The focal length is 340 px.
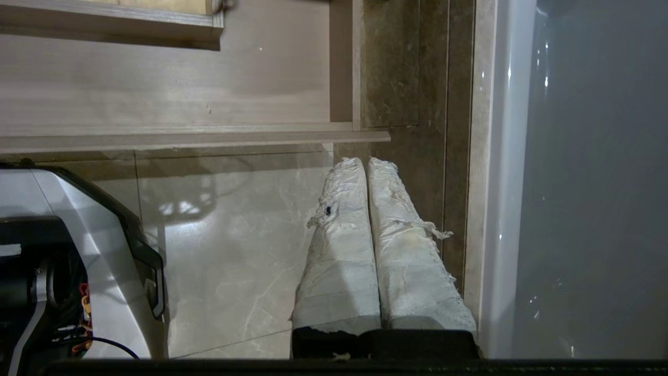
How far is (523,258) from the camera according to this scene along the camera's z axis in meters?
0.57

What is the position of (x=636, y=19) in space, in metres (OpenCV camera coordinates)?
(0.385, -0.218, 0.430)

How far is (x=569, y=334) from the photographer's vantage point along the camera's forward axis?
53.5 cm

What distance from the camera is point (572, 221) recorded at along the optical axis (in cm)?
51.2

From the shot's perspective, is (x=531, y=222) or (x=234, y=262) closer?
(x=531, y=222)

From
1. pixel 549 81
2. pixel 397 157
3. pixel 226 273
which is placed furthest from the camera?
pixel 226 273

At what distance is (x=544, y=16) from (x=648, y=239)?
342 mm

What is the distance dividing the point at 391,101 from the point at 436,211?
26.3 cm

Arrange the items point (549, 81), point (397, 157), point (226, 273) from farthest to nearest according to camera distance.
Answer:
1. point (226, 273)
2. point (397, 157)
3. point (549, 81)

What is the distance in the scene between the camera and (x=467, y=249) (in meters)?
0.57

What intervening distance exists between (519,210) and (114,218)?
2.462ft

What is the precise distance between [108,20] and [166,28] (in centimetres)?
8.0

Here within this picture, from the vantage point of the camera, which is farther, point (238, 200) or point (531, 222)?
point (238, 200)

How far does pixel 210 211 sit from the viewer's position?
93.6cm

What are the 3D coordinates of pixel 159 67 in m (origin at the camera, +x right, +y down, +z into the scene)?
(-0.325, -0.226, 0.619)

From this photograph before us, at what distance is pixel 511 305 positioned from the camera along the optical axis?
587 mm

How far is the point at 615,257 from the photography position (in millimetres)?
469

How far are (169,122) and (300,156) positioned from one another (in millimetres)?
437

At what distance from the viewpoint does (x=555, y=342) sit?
55.5cm

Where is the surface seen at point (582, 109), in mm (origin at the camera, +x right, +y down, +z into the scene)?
(357, -116, 485)

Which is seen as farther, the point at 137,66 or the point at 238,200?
the point at 238,200

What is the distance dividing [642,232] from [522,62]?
28.4 cm

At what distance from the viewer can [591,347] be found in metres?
0.51
